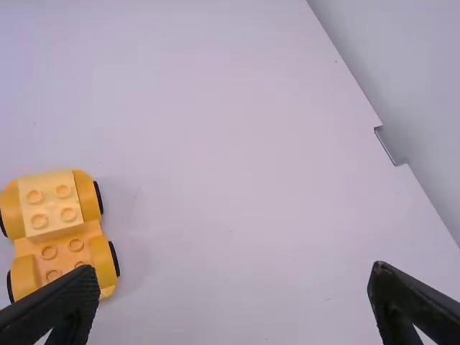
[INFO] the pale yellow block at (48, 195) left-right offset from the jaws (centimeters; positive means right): -11.8
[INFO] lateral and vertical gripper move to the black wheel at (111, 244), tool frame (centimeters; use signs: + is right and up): -8.7, -5.9
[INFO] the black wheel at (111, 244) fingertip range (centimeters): 13.8
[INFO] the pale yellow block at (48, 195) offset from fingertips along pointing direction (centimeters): 8.5
